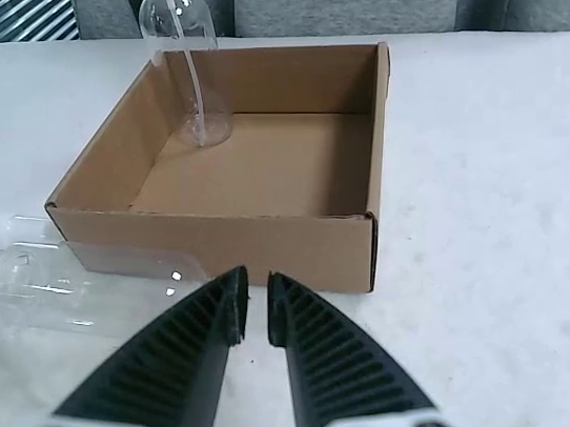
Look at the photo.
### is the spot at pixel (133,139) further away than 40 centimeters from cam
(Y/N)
N

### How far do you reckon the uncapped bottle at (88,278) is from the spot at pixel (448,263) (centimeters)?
20.0 centimeters

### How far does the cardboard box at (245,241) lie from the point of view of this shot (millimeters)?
231 millimeters

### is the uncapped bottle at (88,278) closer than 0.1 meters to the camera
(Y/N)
N

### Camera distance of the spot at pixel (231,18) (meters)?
0.521 meters

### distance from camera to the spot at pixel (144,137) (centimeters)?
34.3 centimeters

